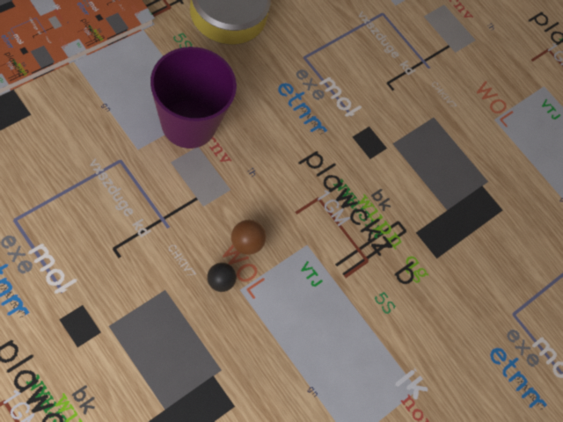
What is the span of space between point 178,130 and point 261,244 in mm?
135

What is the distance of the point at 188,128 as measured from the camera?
73.4 cm

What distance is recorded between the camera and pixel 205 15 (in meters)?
0.81

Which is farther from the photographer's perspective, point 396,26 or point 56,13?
point 396,26

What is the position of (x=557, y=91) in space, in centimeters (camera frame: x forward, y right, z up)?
(89.5, 31.6, 13.7)

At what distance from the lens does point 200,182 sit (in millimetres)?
779

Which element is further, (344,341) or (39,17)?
(39,17)

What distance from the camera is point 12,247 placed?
0.72 m

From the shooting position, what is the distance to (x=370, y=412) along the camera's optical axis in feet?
2.36

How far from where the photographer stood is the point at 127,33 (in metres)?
0.82

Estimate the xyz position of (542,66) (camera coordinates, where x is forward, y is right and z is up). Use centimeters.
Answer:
(90.5, 30.2, 16.8)

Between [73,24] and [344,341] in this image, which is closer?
[344,341]

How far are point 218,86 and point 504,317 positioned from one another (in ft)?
1.20

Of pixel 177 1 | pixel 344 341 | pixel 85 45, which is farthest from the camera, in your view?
pixel 177 1

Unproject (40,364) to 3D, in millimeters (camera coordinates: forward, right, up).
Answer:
(688, -213, -135)

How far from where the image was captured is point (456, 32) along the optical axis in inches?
35.57

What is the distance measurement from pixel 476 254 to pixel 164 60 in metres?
0.37

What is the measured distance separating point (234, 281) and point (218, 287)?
0.02 metres

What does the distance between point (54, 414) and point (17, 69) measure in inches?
13.44

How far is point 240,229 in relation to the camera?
2.409 feet

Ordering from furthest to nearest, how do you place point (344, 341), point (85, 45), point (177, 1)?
point (177, 1) > point (85, 45) > point (344, 341)

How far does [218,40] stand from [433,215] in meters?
0.29

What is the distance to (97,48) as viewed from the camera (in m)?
0.81
